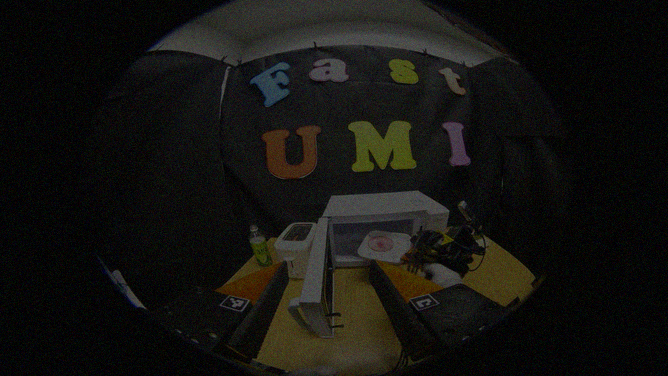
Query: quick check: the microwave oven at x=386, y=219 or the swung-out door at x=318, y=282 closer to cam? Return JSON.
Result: {"answer": "swung-out door"}
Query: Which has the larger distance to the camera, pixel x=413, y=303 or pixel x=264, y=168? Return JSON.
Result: {"answer": "pixel x=264, y=168"}
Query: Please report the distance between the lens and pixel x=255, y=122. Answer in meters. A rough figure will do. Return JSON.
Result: {"answer_m": 0.74}
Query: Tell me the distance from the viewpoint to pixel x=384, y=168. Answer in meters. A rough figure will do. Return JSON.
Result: {"answer_m": 0.80}
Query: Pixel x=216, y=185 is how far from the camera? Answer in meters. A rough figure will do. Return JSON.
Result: {"answer_m": 0.69}
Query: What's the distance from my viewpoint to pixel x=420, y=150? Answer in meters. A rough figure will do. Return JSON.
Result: {"answer_m": 0.77}
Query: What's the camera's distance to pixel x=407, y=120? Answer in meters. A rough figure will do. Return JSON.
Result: {"answer_m": 0.76}
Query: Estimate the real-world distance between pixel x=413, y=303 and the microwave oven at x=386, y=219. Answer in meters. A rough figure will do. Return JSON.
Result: {"answer_m": 0.41}
